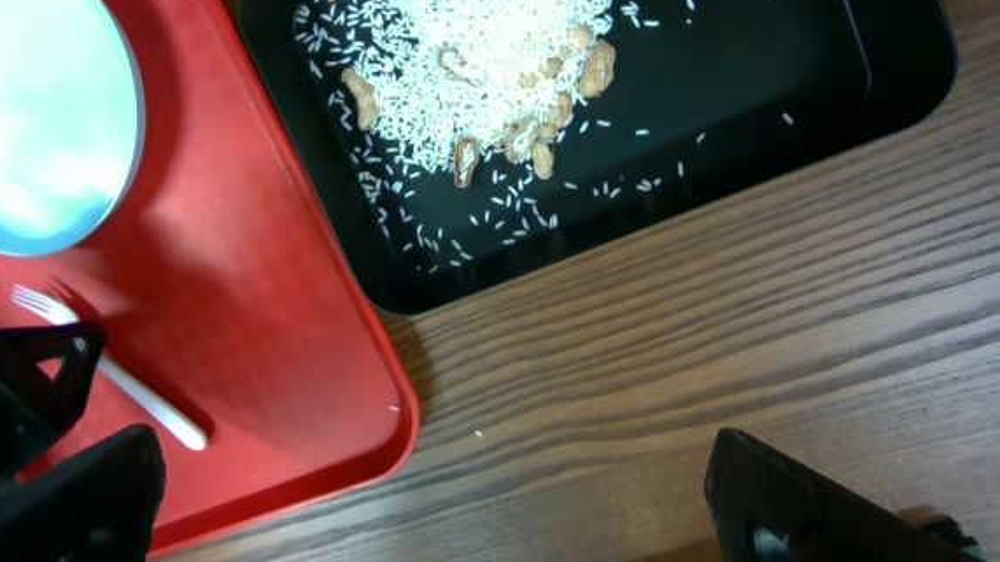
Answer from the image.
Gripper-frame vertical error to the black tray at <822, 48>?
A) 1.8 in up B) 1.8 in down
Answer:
A
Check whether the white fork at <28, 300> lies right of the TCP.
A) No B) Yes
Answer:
A
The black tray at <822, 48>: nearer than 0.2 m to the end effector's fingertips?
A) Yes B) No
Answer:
B
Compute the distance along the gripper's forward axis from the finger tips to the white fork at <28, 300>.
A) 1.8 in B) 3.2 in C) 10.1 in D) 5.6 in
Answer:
C
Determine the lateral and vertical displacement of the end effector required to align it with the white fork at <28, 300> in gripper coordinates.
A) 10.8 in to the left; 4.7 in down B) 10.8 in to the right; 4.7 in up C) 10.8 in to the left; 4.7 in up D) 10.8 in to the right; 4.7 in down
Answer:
A
